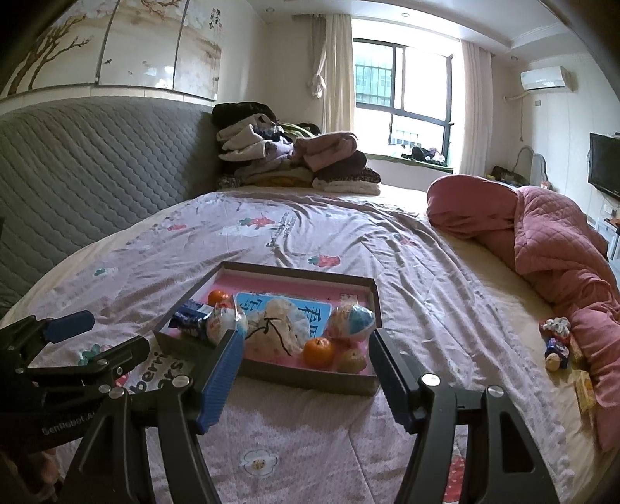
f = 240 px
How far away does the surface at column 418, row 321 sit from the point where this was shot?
around 0.359 m
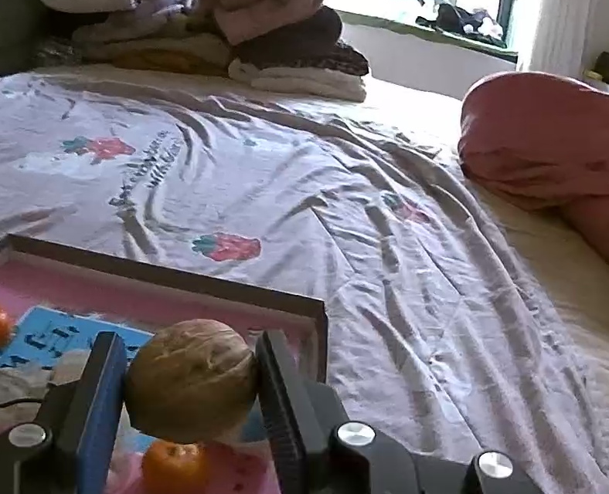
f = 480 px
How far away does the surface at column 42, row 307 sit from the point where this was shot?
around 0.350 m
